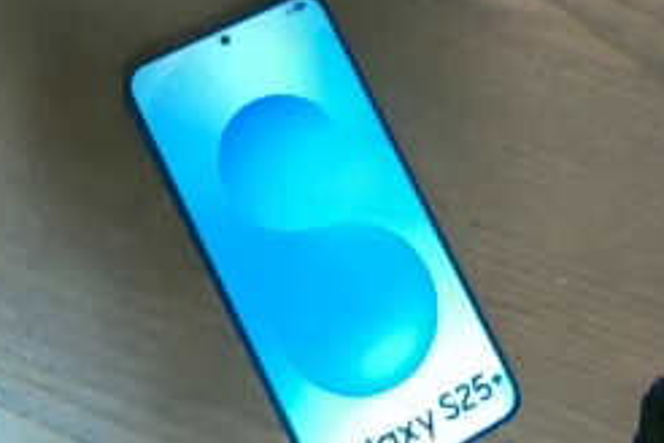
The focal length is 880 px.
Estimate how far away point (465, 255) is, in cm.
30.2
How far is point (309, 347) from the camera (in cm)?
27.9
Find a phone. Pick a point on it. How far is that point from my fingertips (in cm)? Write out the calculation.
Where the fingertips would meet: pixel (220, 419), depth ≈ 9.5 cm
Phone: pixel (379, 363), depth ≈ 28.1 cm
Forward = object depth − fingertip depth = 28.1 − 9.5 = 18.6 cm
Right of the fingertips ≈ 4.9 cm
Down from the fingertips ≈ 4.8 cm
Distance = √(forward² + right² + down²) = √(18.6² + 4.9² + 4.8²) = 19.8 cm
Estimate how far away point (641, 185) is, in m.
0.318
